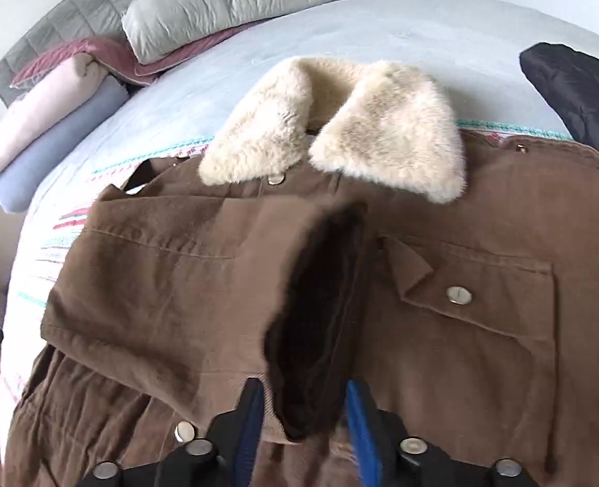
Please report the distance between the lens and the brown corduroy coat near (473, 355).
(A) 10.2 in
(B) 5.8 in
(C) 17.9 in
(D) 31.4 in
B
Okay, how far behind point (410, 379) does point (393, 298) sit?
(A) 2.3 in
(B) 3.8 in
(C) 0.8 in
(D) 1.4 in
D
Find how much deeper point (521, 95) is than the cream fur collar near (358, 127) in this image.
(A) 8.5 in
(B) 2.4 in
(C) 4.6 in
B
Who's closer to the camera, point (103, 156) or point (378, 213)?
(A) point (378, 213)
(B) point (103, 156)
A
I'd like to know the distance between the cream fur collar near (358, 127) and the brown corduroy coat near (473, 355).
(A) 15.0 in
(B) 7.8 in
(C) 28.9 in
B
